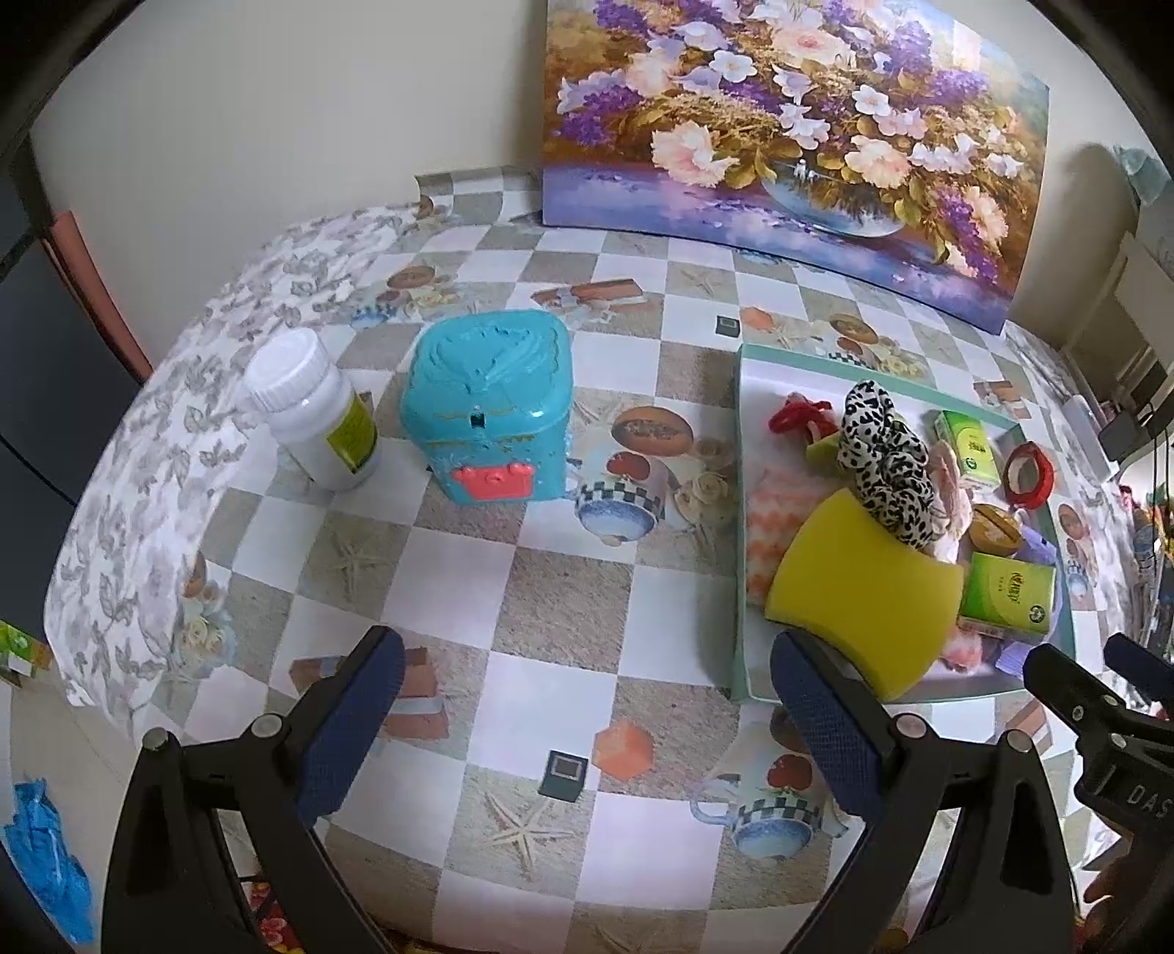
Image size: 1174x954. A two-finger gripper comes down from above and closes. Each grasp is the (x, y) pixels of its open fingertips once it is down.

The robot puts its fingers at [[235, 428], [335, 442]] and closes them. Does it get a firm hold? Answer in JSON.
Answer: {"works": false, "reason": "slips"}

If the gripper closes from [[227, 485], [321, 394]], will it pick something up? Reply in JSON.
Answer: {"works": false, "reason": "finger_hits_object"}

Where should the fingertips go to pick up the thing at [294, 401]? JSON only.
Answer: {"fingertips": [[254, 437], [351, 356]]}

